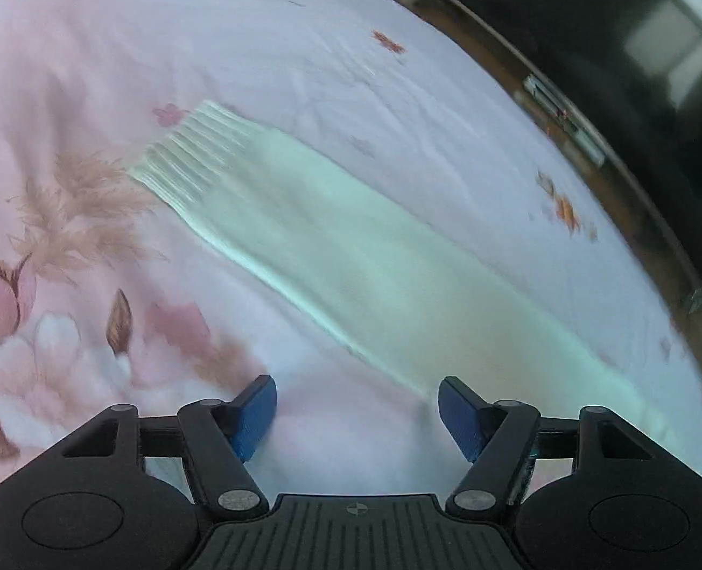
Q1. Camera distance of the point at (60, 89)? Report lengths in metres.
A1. 0.150 metres

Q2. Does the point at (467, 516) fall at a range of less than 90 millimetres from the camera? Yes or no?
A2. yes

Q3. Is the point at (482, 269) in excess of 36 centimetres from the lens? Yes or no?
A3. no

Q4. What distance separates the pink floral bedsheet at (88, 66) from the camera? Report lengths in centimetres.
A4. 16.4 centimetres

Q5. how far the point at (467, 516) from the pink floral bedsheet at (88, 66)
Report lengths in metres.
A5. 0.255 metres

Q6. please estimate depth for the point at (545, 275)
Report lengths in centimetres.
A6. 27.6 centimetres

